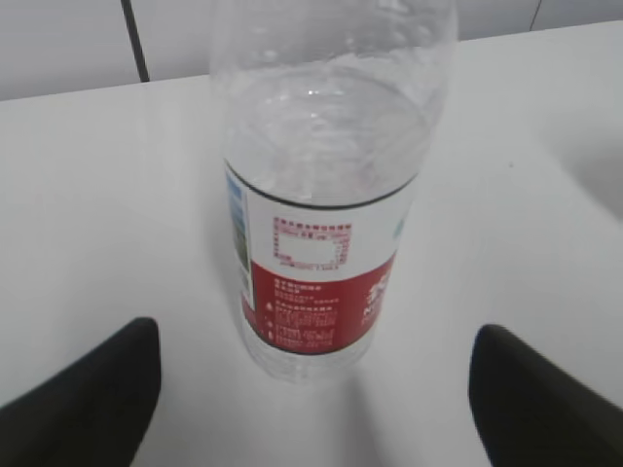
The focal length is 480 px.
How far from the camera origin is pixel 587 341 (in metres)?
0.243

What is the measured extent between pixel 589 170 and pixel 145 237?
0.295 m

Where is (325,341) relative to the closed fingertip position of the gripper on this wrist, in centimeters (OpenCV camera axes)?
(0.3, 1.5, 6.0)

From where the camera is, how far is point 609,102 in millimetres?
389

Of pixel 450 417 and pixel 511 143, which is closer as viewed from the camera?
pixel 450 417

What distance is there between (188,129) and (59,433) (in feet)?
0.949

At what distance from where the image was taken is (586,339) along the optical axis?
9.59 inches

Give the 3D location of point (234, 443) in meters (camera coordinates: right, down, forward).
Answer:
(-0.033, 0.095, 0.204)

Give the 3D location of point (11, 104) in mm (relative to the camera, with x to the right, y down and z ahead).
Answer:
(-221, -83, 356)

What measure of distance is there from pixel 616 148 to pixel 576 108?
0.050 meters

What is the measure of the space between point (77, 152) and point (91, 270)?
0.104m

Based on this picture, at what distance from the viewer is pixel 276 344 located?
18.9 centimetres

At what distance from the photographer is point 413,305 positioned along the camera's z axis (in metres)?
0.254

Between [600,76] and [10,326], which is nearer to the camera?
[10,326]

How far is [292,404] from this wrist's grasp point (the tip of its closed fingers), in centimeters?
10.9

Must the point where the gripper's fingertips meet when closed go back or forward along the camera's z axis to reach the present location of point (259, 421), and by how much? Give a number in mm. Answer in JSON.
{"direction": "forward", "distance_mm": 90}

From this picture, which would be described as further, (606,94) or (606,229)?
(606,94)

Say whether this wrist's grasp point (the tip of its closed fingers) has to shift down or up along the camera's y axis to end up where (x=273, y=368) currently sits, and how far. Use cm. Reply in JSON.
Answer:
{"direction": "down", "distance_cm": 3.5}

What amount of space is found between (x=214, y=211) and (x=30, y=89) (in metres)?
0.212

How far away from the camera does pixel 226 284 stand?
0.257 metres

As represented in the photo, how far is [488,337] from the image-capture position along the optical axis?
110 mm

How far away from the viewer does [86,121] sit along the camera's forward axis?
0.346 m

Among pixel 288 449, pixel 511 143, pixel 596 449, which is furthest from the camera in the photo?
pixel 511 143

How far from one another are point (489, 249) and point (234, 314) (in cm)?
15.1

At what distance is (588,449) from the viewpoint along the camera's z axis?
74mm

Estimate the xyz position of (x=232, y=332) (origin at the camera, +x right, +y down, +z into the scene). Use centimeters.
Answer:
(-3.9, 5.7, 23.8)

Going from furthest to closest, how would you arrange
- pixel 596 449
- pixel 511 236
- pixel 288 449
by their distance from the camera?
pixel 511 236 → pixel 288 449 → pixel 596 449
